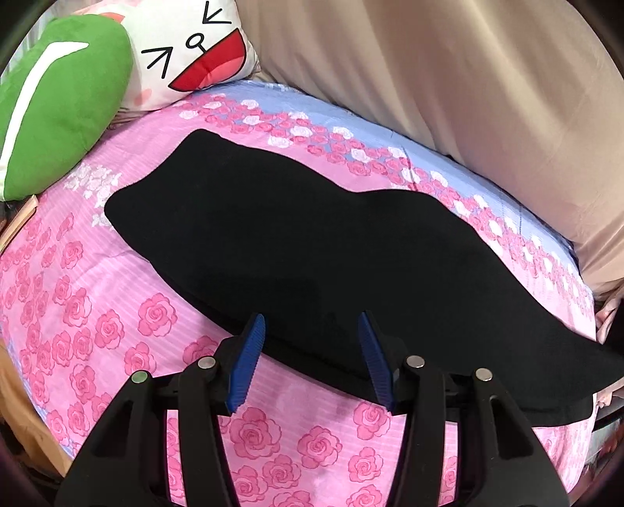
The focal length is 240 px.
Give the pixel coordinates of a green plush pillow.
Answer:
[58, 105]

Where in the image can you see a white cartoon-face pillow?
[187,46]

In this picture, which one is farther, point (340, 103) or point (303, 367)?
point (340, 103)

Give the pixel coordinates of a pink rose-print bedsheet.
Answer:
(97, 312)

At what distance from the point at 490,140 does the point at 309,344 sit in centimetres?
42.1

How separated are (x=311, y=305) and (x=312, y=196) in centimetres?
11.1

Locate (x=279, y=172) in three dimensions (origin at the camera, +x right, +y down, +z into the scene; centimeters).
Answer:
(-3.3, -8.4, 23.6)

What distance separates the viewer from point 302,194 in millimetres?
231

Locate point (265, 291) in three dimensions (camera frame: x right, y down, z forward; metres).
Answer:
(-0.035, 0.028, 0.176)

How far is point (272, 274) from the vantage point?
18.5 cm

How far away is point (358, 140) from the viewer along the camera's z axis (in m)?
0.37

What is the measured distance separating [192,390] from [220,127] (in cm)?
37.2

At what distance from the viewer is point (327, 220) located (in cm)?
22.8

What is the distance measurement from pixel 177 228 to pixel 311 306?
13.2 cm

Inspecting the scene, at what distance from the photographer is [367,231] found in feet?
0.76

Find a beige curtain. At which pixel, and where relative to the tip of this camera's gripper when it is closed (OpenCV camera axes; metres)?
(468,97), offset (0.244, -0.277, 0.122)

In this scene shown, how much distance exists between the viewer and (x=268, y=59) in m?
0.39

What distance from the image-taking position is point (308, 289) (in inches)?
7.29

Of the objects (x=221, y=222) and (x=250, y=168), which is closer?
(x=221, y=222)

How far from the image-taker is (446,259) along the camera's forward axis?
0.758ft

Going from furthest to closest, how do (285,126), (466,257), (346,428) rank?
(285,126), (466,257), (346,428)
